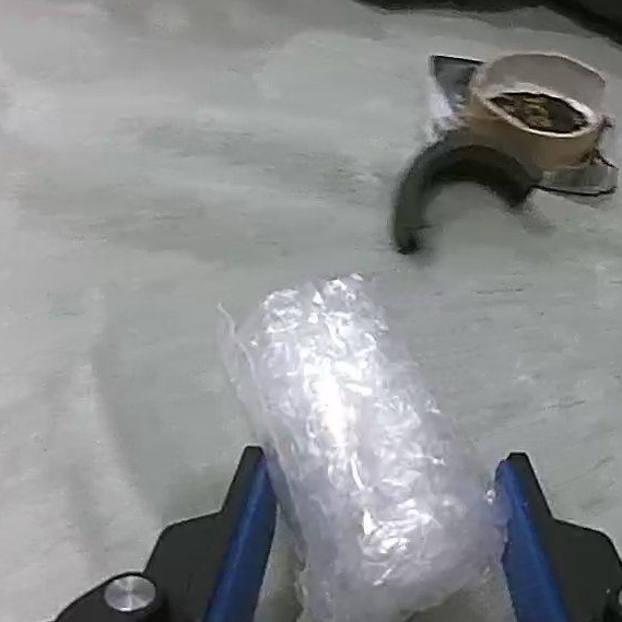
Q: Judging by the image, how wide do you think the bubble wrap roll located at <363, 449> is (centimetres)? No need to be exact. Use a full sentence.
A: The physical width of the bubble wrap roll located at <363, 449> comes out to 3 cm.
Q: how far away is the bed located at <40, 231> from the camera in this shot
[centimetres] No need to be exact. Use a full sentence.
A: From where the picture was taken, the bed located at <40, 231> is about 19 cm away.
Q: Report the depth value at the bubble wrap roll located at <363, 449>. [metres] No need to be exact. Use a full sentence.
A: The camera is separated from the bubble wrap roll located at <363, 449> by 0.10 m.
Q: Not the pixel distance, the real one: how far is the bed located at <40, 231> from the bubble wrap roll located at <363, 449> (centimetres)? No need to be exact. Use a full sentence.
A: The real-world distance between the bed located at <40, 231> and the bubble wrap roll located at <363, 449> is approximately 14 cm.
